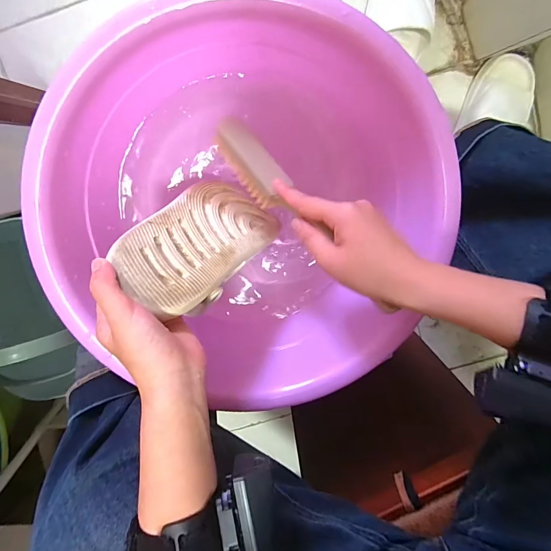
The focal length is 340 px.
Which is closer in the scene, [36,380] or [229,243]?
[229,243]

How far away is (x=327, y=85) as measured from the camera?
353mm

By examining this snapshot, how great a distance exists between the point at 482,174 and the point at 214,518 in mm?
456

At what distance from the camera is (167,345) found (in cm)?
25.1

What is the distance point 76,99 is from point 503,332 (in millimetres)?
384

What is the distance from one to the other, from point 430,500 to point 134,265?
462mm

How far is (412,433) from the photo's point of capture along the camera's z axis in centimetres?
57.7

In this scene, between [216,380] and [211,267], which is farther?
[216,380]

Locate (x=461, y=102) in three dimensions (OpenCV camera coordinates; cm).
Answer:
(34.0, -32.2, 61.7)

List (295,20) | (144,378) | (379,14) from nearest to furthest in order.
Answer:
(144,378) < (295,20) < (379,14)

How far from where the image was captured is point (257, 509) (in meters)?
0.276

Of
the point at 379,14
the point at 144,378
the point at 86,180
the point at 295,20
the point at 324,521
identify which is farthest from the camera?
the point at 379,14

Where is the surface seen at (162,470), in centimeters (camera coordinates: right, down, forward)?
(-7.6, 12.5, 24.2)

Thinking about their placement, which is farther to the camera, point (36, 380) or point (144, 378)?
point (36, 380)

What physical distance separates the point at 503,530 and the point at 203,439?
327 millimetres

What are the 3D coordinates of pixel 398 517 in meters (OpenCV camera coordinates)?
(0.149, 0.293, 0.490)

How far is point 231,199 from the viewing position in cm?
40.6

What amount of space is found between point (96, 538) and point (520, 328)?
1.088ft

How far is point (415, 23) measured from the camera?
1.704ft

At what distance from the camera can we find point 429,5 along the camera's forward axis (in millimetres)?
504

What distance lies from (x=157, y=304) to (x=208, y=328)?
0.191 m

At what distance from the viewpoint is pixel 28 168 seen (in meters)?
0.288

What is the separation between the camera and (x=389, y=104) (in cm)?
31.9
